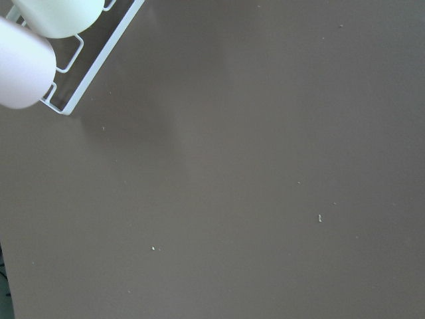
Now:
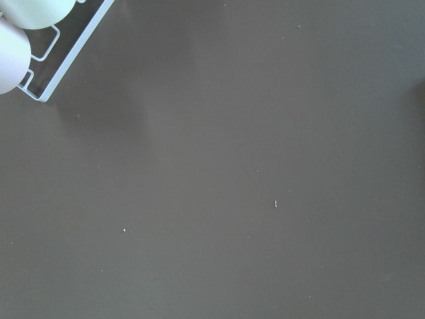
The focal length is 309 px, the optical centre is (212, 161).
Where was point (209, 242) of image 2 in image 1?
[247, 262]
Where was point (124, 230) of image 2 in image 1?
[153, 248]
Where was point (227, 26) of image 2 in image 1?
[260, 28]
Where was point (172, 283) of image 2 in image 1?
[207, 308]
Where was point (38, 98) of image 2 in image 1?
[61, 111]
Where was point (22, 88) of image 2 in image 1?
[45, 101]
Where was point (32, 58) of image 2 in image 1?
[56, 69]
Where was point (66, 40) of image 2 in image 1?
[90, 51]
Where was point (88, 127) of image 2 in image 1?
[114, 140]
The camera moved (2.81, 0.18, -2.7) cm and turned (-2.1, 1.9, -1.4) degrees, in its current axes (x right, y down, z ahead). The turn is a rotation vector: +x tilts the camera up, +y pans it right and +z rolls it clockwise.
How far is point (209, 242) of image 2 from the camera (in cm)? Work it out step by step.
In image 1: (247, 262)
Lens distortion: small
Corrected for the turn = (247, 262) rotated by (2.1, -1.9, 1.4) degrees = (234, 250)
Shift in x = 234 - 209 = 25 px
Pixels from centre = 234 - 212 = 22 px
Depth = (focal length · move right - pixels from centre · move ahead) / shift = (309 · 2.81 - 22 · (-2.7)) / 25 = (868.29 - (-59.4)) / 25 = 927.69 / 25 = 37.1 cm
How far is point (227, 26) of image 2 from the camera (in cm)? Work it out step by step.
In image 1: (260, 28)
Lens distortion: small
Corrected for the turn = (260, 28) rotated by (2.1, -1.9, 1.4) degrees = (254, 16)
Shift in x = 254 - 227 = 27 px
Pixels from centre = 254 - 212 = 42 px
Depth = (focal length · move right - pixels from centre · move ahead) / shift = (309 · 2.81 - 42 · (-2.7)) / 27 = (868.29 - (-113.4)) / 27 = 981.69 / 27 = 36.4 cm
